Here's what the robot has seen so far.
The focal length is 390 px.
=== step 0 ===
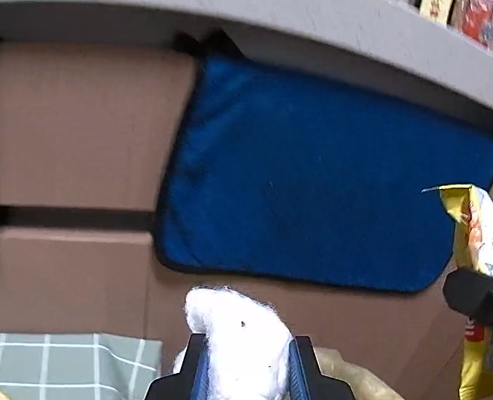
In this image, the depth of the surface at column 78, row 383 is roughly 28cm.
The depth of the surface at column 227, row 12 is 23cm.
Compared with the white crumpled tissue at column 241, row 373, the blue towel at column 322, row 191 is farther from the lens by 24cm.
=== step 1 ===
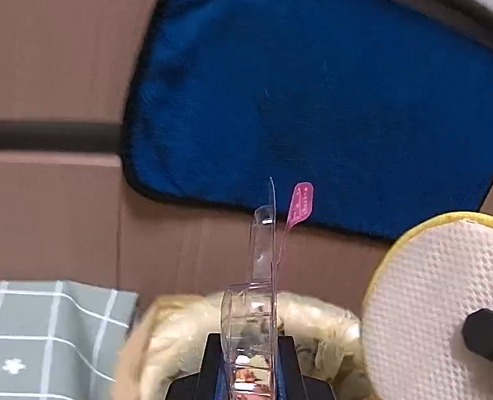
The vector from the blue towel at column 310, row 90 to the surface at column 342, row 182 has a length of 8cm.
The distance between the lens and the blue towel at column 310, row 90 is 26cm.
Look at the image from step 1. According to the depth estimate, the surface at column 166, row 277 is 32cm from the camera.
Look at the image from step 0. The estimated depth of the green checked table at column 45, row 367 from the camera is 29cm.
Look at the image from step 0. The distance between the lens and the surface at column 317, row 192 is 34cm.
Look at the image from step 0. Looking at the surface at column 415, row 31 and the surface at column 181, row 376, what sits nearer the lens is the surface at column 181, row 376.
